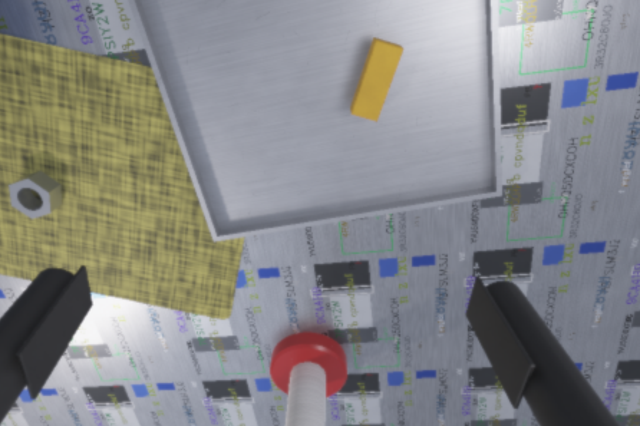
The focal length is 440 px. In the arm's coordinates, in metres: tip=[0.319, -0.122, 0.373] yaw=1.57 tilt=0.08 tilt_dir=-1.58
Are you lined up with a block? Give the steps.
Block: pixel (376, 79)
Where the gripper would land: (315, 80)
Error right in the picture: about 0.048 m
Error up in the picture: about 0.008 m
Picture right, in the arm's axes = (cos(yaw), sin(yaw)) = (cos(1.57), sin(1.57)) = (0.001, 1.000)
Picture up, in the arm's axes = (-sin(yaw), cos(yaw)) = (-1.000, 0.001)
Move = error right * picture right + error up * picture up = 0.048 * (0.001, 1.000) + 0.008 * (-1.000, 0.001) = (-0.008, 0.048) m
Goal = tip + move = (0.319, -0.122) + (-0.008, 0.048) = (0.311, -0.074) m
Distance to move = sqrt((-0.008)^2 + 0.048^2) = 0.049 m
Lined up (within 0.02 m)? 0.049 >= 0.02, so no
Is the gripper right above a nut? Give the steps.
Nut: pixel (29, 200)
Where the gripper would land: (315, 80)
Error right in the picture: about -0.278 m
Error up in the picture: about -0.132 m
Picture right, in the arm's axes = (cos(yaw), sin(yaw)) = (cos(1.57), sin(1.57)) = (0.001, 1.000)
Picture up, in the arm's axes = (-sin(yaw), cos(yaw)) = (-1.000, 0.001)
Move = error right * picture right + error up * picture up = -0.278 * (0.001, 1.000) + (-0.132) * (-1.000, 0.001) = (0.132, -0.278) m
Goal = tip + move = (0.319, -0.122) + (0.132, -0.278) = (0.451, -0.400) m
Distance to move = sqrt(0.132^2 + (-0.278)^2) = 0.308 m
Lined up (within 0.02 m)? 0.308 >= 0.02, so no
